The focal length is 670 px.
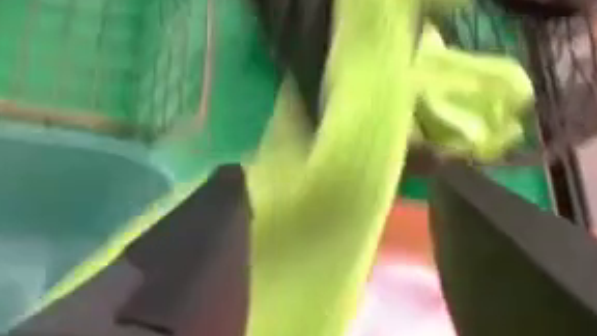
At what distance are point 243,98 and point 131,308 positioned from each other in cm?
49.8

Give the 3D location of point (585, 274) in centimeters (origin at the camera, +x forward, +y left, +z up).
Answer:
(7.0, -2.9, -1.1)

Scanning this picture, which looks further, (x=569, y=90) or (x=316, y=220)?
(x=569, y=90)

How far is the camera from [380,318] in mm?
477

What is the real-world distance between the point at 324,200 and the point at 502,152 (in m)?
0.397

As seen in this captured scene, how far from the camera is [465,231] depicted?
91mm

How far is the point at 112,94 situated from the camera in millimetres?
506

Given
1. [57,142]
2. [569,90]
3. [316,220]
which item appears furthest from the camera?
[569,90]

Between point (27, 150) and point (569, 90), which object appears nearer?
point (27, 150)

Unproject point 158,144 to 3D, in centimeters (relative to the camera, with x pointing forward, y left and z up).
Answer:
(38.4, 8.1, 1.4)

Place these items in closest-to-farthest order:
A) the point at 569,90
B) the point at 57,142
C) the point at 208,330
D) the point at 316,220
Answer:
1. the point at 208,330
2. the point at 316,220
3. the point at 57,142
4. the point at 569,90

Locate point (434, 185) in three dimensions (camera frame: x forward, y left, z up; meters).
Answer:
(0.103, -0.020, -0.002)

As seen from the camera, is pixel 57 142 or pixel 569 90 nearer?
pixel 57 142

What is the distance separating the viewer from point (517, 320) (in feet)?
0.258

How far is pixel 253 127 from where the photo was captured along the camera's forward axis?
547mm

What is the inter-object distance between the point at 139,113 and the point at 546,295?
46.3 centimetres

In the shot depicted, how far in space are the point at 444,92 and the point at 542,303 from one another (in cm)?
41.0

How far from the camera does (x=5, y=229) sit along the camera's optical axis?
1.389 feet

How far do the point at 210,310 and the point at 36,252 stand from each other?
400 mm

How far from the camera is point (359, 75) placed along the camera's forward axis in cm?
15.4

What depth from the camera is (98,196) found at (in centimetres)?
39.9

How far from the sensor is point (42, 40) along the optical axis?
1.651 feet

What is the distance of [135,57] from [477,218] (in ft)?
1.564
